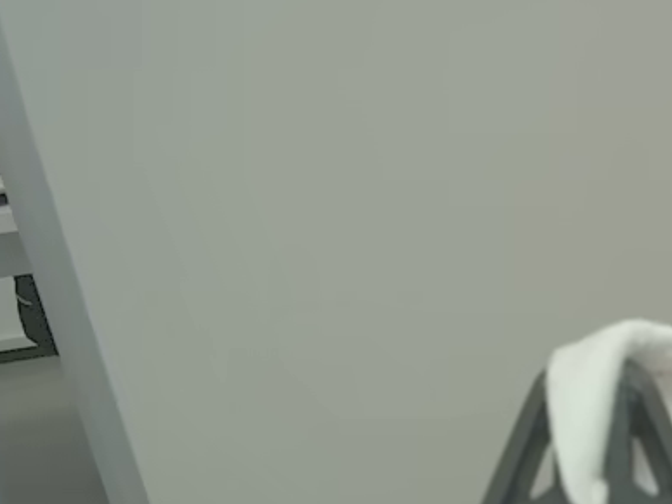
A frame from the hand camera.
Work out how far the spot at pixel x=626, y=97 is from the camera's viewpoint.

About 51.3 cm from the camera.

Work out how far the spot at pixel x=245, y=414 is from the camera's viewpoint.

About 60.2 cm from the camera.

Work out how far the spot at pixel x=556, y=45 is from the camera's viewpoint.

About 51.3 cm from the camera.

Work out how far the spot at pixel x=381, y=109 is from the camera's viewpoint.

About 54.0 cm from the camera.

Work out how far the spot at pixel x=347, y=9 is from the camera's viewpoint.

About 53.1 cm from the camera.

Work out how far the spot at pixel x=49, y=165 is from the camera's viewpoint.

About 58.3 cm from the camera.

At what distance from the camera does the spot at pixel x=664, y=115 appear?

Estimated at 51.1 cm.

